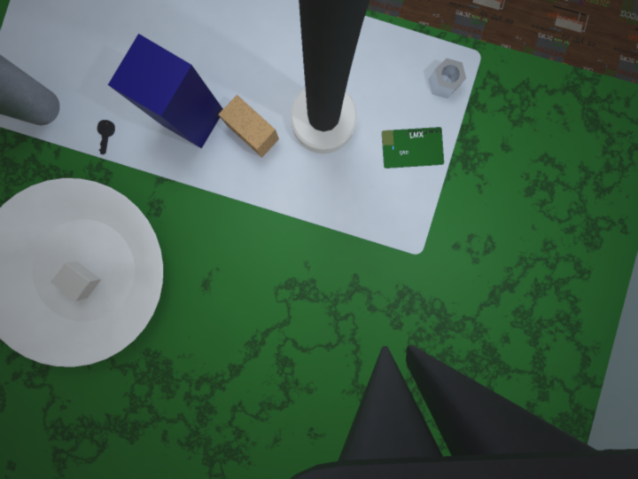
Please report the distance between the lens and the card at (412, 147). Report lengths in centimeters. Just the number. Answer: 35.1
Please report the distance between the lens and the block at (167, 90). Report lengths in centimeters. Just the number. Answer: 25.9
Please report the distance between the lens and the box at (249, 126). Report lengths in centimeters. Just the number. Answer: 31.9
